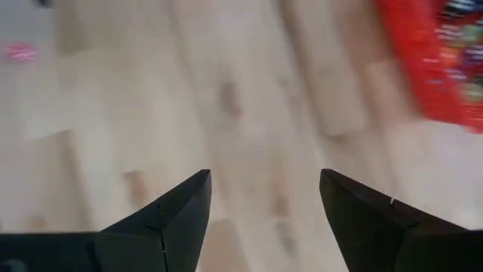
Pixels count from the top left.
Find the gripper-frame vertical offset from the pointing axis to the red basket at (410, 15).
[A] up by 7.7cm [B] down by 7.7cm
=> A
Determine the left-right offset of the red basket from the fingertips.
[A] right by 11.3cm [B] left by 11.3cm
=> A
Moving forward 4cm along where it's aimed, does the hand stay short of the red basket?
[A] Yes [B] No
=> A
